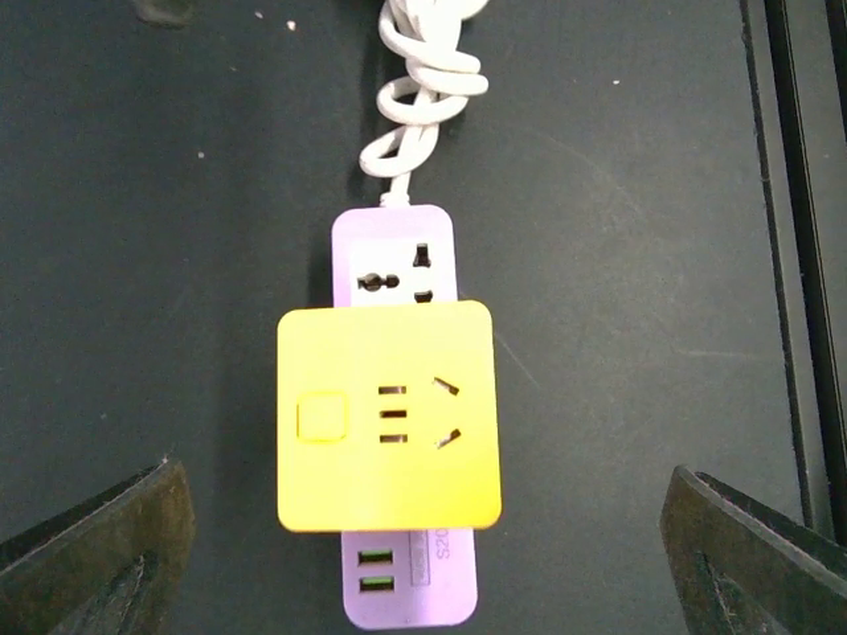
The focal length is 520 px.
### I need the 3D location of the adapter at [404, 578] in the camera's coordinate frame (x right, y down, z forward). What is it in metres?
(-0.007, 0.093, 0.186)

### Locate the yellow plug in 3D relative to the camera. Output x, y, z in metres, where the axes are x right, y down, z forward.
(-0.010, 0.025, 0.138)

